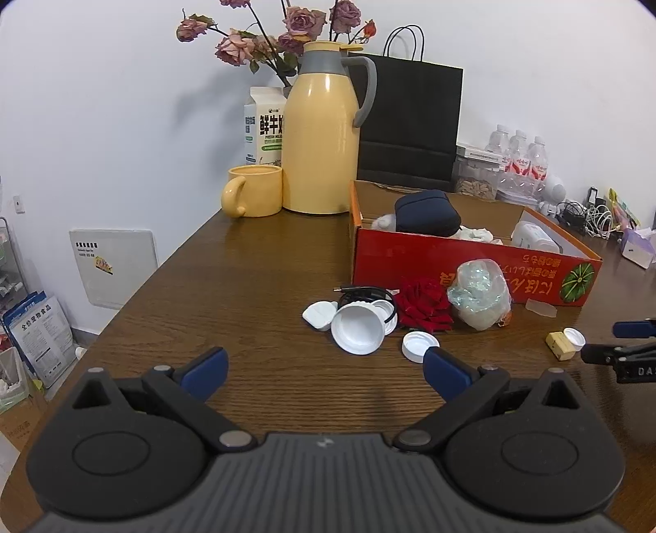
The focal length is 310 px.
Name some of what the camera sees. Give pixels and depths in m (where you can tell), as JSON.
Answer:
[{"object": "yellow jug", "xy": [322, 140], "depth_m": 0.471}, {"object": "red cardboard box", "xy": [424, 258], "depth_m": 0.283}, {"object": "clear glittery bag", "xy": [480, 293]}, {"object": "red flower", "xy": [424, 304], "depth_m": 0.257}, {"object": "white jar lid", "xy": [357, 332], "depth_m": 0.233}, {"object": "dark case", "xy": [427, 213], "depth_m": 0.307}]

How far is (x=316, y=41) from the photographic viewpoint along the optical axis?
1.349ft

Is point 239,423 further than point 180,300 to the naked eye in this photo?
No

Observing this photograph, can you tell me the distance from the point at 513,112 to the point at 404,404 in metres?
0.817

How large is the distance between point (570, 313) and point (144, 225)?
105.7 cm

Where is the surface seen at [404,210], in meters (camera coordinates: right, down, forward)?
(0.089, -0.073, 0.339)

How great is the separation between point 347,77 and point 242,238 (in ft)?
1.079

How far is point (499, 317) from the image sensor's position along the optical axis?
0.810 feet

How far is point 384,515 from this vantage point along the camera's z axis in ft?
0.125

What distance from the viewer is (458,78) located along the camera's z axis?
50.9cm

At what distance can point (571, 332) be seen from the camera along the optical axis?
0.802ft

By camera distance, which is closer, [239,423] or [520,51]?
[239,423]

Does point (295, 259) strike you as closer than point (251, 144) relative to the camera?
Yes

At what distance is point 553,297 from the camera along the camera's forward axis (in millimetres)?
299

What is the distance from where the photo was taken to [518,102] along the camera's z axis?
612 millimetres

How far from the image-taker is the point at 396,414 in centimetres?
18.5

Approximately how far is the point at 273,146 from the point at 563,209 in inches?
32.11

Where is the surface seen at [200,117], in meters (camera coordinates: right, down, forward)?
(-0.334, -0.414, 0.687)
